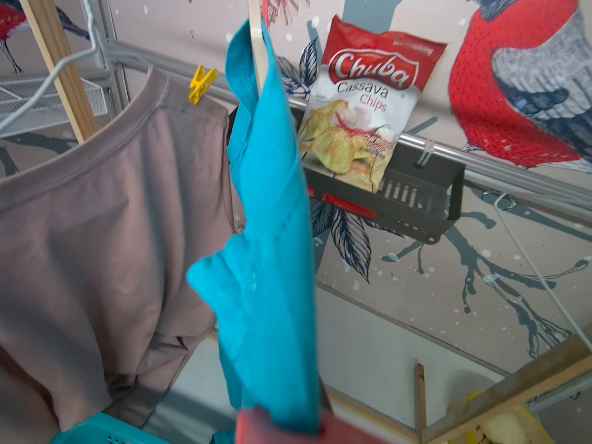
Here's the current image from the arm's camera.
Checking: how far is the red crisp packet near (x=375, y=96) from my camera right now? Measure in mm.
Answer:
379 mm.
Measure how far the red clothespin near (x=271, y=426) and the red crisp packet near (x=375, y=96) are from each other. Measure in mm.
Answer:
408 mm.
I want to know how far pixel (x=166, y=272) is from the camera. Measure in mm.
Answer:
417 mm.
